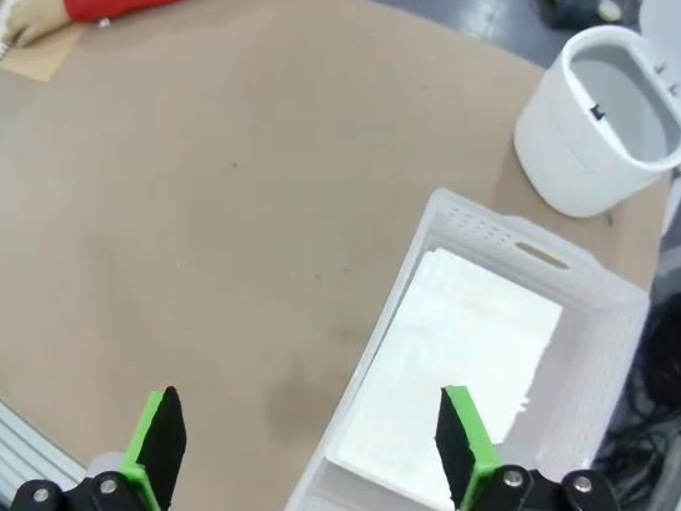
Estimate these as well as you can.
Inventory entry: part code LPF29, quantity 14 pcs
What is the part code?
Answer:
The part code is LPF29.
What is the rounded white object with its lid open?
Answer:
It looks like a small bin.
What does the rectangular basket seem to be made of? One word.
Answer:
Plastic
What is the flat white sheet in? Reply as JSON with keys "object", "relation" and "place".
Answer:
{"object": "flat white sheet", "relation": "in", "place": "basket"}
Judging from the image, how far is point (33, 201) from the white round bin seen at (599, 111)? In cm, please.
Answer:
Around 56.9 cm, point to point.
